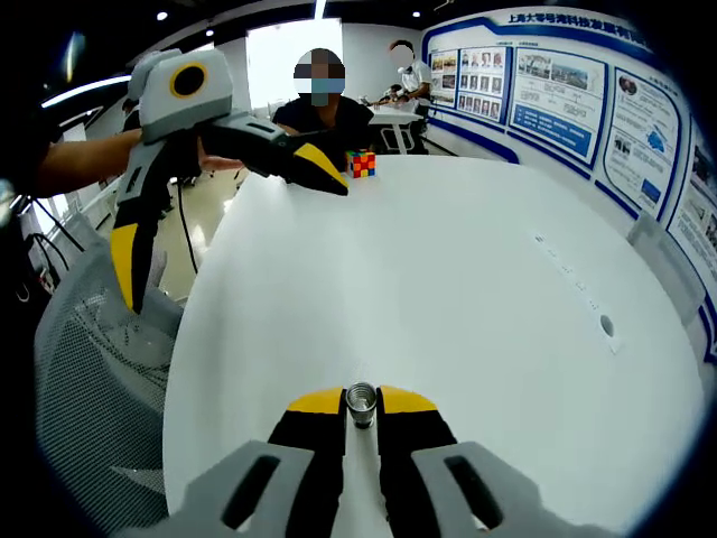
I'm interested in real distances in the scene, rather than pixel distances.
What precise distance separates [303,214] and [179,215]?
2753 mm

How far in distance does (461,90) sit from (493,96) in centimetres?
74.8

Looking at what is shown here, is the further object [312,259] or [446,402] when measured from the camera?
[312,259]

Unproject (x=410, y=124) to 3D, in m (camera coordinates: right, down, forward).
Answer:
(0.477, -1.514, 1.971)

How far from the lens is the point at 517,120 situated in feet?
5.691

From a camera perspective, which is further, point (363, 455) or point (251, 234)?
point (251, 234)

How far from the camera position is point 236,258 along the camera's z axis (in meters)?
0.320

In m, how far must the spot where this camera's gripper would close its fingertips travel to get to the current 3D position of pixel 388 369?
0.084

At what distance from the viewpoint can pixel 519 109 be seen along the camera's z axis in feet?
5.328

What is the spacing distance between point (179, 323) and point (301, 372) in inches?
7.68

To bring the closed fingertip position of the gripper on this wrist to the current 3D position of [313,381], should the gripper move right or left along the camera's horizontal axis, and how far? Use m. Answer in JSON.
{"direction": "left", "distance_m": 0.049}

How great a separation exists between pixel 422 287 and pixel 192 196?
11.414 feet

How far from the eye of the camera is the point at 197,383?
0.181 meters

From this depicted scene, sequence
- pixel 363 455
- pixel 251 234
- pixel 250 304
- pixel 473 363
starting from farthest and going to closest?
1. pixel 251 234
2. pixel 250 304
3. pixel 473 363
4. pixel 363 455

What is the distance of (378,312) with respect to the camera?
251 mm

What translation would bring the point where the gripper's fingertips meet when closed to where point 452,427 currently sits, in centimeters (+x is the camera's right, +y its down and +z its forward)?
(7.2, 6.6, 3.5)

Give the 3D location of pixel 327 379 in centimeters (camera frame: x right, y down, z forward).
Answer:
(-3.1, 9.2, 19.7)

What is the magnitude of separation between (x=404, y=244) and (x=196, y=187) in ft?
12.265

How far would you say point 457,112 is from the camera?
2.706 metres

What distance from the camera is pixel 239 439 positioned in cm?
14.9

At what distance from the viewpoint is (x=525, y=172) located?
0.682m

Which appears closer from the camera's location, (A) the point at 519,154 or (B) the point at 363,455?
(B) the point at 363,455

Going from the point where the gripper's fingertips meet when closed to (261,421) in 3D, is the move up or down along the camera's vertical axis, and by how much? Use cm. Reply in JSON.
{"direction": "down", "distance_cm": 6.4}

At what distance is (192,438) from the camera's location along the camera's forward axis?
0.138 m

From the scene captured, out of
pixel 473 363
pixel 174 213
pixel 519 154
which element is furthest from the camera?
pixel 174 213

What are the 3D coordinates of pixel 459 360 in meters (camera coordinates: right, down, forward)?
(0.095, 0.081, 0.207)

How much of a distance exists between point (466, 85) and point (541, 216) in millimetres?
3292
